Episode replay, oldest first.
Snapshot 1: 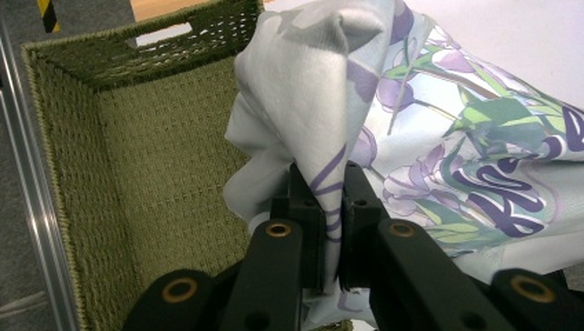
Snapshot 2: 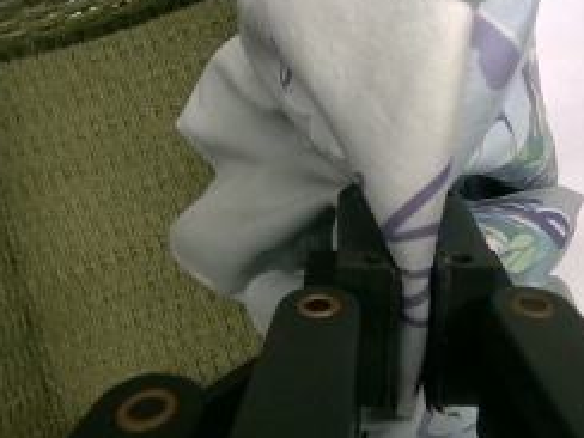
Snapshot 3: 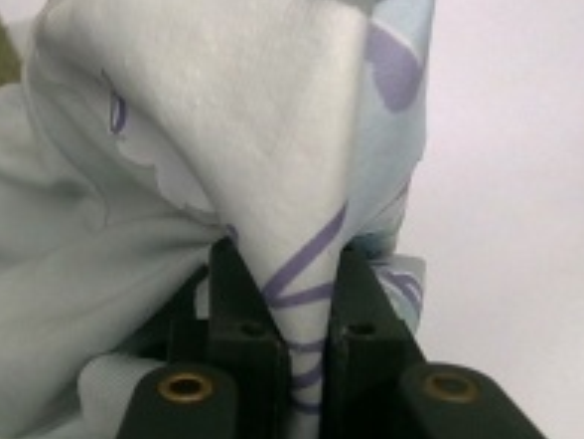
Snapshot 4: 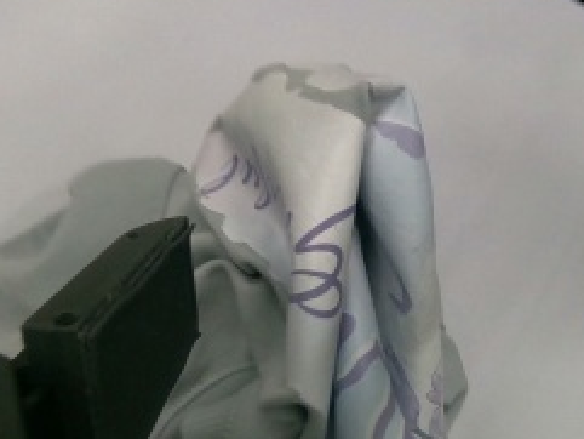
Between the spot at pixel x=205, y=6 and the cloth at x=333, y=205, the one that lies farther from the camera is the spot at pixel x=205, y=6.
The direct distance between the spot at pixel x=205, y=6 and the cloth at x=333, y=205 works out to 28.8 cm.
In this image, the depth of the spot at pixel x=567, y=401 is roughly 24.6 cm.
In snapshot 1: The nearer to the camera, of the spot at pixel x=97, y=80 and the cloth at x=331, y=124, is the cloth at x=331, y=124.
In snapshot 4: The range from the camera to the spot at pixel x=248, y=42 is 32.9 cm.
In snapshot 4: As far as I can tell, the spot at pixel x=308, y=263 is 9.1 cm from the camera.
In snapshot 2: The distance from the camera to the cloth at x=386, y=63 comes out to 8.4 cm.
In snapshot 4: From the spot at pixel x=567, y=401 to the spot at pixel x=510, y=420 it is 3.3 cm.
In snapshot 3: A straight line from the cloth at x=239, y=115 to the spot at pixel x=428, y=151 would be 36.9 cm long.
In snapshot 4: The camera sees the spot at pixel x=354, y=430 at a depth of 11.3 cm.
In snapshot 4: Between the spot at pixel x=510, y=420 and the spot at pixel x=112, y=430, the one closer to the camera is the spot at pixel x=112, y=430.
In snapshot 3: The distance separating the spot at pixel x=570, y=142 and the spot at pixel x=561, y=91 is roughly 3.5 cm.
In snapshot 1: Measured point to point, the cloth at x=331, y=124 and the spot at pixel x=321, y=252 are 3.7 cm apart.
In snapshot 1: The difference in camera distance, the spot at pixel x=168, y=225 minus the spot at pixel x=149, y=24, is 8.0 cm.
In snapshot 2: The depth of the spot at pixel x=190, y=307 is 40.7 cm.
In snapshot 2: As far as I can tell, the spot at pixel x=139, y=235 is 41.0 cm from the camera.
